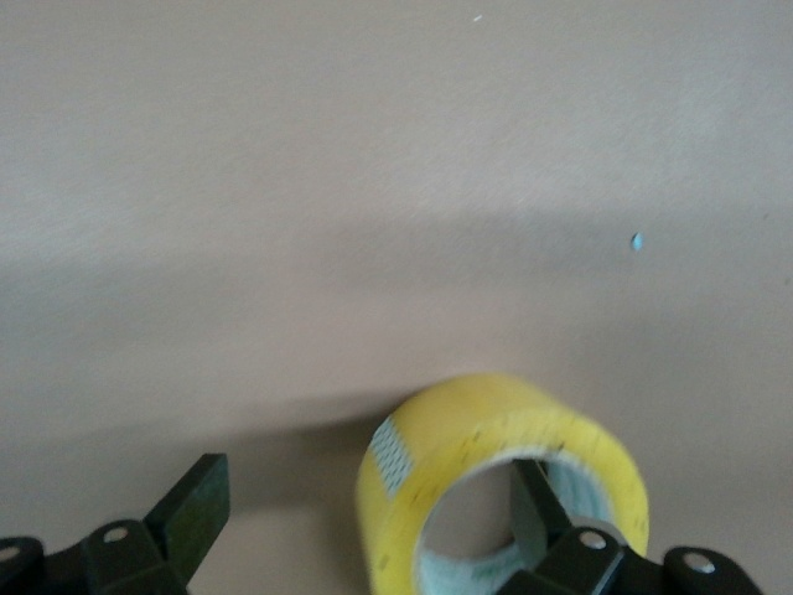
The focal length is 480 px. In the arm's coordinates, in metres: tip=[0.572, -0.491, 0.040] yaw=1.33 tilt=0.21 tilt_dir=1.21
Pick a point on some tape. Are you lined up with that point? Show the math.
Tape: at (468, 424)
Where the gripper would land: (356, 437)
Offset right in the image ≈ 0.034 m
Offset up in the image ≈ 0.020 m
Image right, in the arm's axes = (cos(yaw), sin(yaw)) = (cos(1.33), sin(1.33)) = (0.238, 0.971)
Image up, in the arm's axes = (-sin(yaw), cos(yaw)) = (-0.971, 0.238)
Move = offset right · image right + offset up · image up = 0.034 · (0.238, 0.971) + 0.020 · (-0.971, 0.238) = (-0.011, 0.038) m
Target = tip + move = (0.572, -0.491) + (-0.011, 0.038) = (0.561, -0.453) m
Distance to move = √((-0.011)² + 0.038²) = 0.040 m
Lined up (within 0.02 m)? 0.040 ≥ 0.02, so no
